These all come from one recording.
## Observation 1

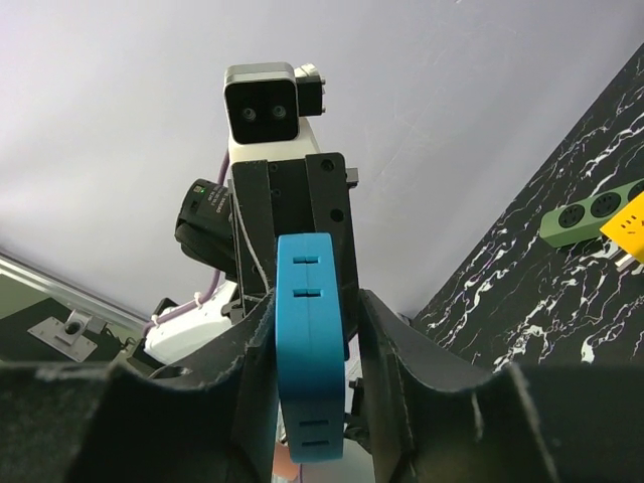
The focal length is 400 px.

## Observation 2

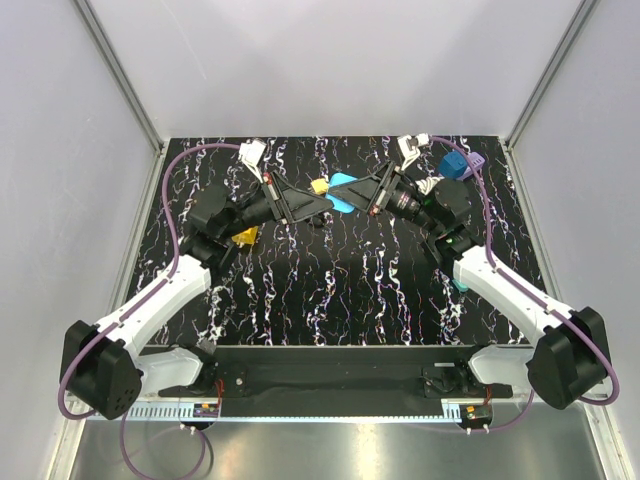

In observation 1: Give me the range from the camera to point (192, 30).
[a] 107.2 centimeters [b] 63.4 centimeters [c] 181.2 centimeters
[b]
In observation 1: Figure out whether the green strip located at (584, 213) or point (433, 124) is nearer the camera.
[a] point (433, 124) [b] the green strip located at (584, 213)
[b]
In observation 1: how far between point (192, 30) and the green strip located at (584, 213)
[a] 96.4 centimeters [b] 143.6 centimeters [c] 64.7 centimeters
[c]
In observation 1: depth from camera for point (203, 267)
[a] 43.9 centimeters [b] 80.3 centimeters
[b]
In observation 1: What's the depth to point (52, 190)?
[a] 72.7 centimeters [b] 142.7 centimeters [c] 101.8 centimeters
[a]
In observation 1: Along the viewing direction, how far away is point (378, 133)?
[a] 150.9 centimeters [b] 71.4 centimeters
[b]
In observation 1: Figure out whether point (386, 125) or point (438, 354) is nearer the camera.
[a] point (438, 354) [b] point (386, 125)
[a]
